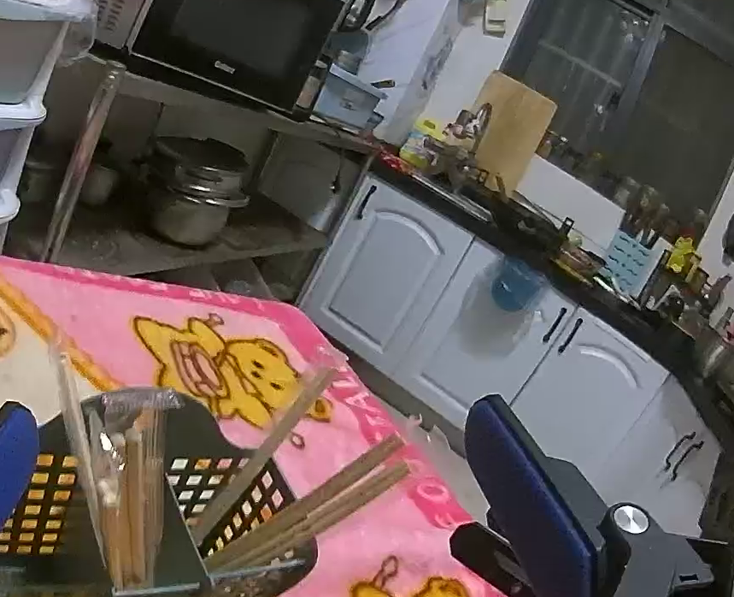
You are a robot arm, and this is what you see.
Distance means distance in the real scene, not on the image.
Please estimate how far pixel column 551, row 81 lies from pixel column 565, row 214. Around 0.62 meters
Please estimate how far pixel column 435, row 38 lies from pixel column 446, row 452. Around 1.55 meters
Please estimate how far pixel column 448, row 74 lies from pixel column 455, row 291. Around 1.01 meters
